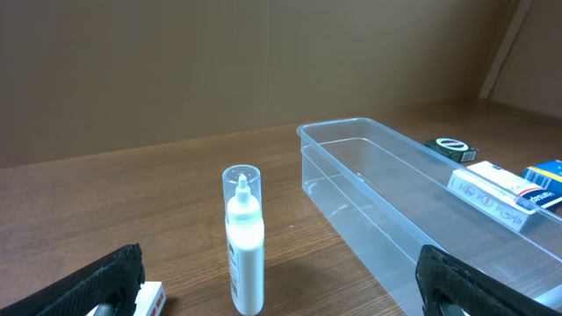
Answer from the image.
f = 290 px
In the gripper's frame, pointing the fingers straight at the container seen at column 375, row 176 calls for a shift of 14.9 cm right and 15.3 cm down.
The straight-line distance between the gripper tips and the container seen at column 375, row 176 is 38.8 cm.
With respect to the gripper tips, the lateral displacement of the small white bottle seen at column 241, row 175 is 3.0 cm left.
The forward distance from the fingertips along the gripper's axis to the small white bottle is 11.6 cm.
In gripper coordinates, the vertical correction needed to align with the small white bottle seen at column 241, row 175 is 3.4 cm down.
